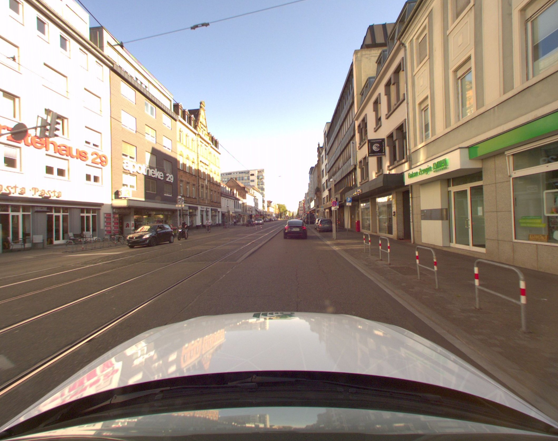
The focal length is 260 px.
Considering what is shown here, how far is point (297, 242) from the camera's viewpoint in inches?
685

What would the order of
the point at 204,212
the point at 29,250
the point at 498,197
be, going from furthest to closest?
the point at 204,212 → the point at 29,250 → the point at 498,197

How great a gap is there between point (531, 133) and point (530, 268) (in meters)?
3.43

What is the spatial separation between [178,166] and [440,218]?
34.0 metres

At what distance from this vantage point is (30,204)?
51.3 ft

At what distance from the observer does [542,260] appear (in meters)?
6.73

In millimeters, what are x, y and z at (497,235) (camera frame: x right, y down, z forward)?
(6710, 455, 8157)

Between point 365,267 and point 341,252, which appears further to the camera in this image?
point 341,252

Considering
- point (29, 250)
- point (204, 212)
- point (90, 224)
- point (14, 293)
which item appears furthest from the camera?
point (204, 212)

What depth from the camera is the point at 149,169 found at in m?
29.1

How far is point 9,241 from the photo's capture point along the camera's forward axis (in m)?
14.2

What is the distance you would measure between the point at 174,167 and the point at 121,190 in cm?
1298

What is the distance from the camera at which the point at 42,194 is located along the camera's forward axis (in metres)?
16.5

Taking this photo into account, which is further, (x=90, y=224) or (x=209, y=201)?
(x=209, y=201)

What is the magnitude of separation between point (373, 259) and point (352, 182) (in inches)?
817

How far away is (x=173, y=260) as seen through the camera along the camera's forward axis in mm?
9903

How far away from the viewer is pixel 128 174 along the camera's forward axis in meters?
25.3

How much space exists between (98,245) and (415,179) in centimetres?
2112

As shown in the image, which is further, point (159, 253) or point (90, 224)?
point (90, 224)

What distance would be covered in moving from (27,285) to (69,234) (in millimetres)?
15150

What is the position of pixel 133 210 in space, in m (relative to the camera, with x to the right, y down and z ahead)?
(-15.25, -1.08, 26.04)

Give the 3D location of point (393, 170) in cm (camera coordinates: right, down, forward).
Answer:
(725, -316, 1652)

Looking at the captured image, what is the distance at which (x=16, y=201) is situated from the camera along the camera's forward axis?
1482cm
